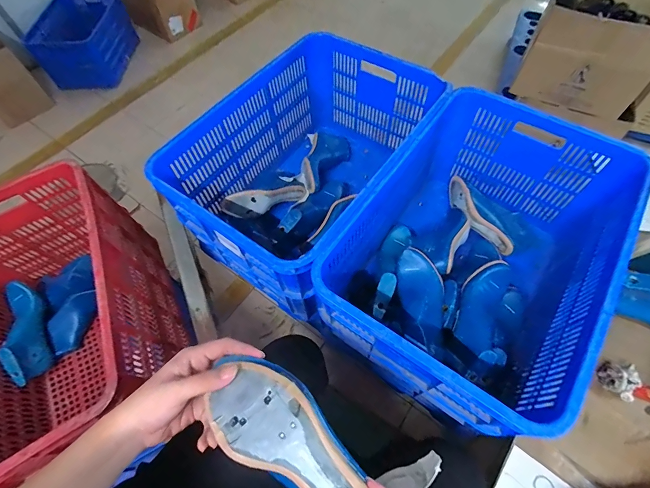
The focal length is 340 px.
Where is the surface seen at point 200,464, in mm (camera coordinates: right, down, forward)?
(-195, 344, 529)

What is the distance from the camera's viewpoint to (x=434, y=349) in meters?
0.664

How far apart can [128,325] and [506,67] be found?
261.0 cm

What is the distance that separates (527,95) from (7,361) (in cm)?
219.8

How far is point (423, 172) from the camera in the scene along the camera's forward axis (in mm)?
883

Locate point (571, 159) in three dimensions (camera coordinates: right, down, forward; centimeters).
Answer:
(55.4, -18.9, 76.3)

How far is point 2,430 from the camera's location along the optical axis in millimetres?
794

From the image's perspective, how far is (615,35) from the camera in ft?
4.266

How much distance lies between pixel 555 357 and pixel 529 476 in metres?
0.189

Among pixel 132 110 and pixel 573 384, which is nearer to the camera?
pixel 573 384

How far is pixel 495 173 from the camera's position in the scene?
0.909 m

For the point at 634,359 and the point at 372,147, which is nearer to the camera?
the point at 634,359

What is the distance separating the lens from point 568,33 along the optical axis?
1.364 metres

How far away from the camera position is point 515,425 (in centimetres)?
44.9

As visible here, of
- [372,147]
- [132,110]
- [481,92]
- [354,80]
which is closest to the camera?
[481,92]

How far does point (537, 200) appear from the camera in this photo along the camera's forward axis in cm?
88.8

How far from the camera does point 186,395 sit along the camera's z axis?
36.4 cm

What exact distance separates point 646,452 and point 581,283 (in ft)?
0.913

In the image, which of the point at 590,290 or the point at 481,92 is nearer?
the point at 590,290

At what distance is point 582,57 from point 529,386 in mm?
1496

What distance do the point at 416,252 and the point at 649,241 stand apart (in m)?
0.910

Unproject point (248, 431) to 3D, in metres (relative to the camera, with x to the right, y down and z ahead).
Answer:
(-0.076, 0.187, 0.338)

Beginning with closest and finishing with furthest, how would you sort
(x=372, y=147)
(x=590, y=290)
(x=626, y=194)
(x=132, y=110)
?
(x=590, y=290), (x=626, y=194), (x=372, y=147), (x=132, y=110)
